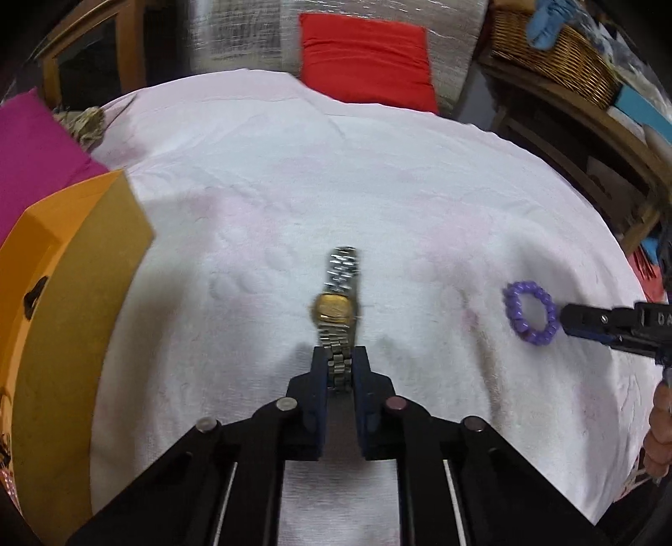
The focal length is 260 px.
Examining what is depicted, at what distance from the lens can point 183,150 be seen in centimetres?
28.4

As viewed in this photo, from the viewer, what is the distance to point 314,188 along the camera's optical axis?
20.6 centimetres

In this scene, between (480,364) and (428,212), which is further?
(428,212)

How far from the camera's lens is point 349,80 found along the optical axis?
49.8 cm

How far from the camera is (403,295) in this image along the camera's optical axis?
6.13 inches

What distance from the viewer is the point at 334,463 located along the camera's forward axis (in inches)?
3.75

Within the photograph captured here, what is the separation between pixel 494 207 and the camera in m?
0.22

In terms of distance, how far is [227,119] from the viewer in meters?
0.31

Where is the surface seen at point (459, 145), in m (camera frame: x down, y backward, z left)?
(-0.226, -0.329, -0.196)

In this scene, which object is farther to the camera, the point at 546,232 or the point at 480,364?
the point at 546,232

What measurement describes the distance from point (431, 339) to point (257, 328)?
9.7cm

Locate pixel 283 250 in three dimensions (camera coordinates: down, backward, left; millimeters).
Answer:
(-25, -166, 34)

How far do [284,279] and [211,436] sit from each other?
10.5cm

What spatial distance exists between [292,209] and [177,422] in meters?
0.16

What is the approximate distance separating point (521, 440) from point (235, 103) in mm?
512

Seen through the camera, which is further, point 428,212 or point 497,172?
point 497,172

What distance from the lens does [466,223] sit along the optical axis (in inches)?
7.72
